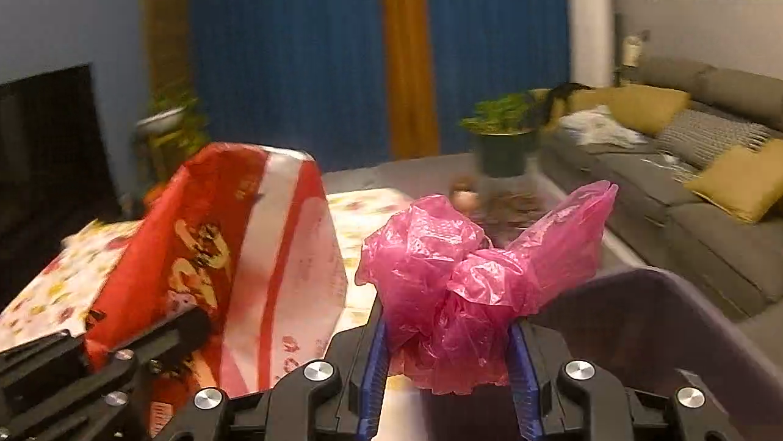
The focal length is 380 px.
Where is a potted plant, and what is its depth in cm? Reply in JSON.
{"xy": [501, 127], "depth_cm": 125.0}
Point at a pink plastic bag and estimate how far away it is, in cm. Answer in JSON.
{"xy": [450, 293], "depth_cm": 9.4}
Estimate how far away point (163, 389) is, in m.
0.10
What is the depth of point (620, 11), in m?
2.69
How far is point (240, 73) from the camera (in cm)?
260.2
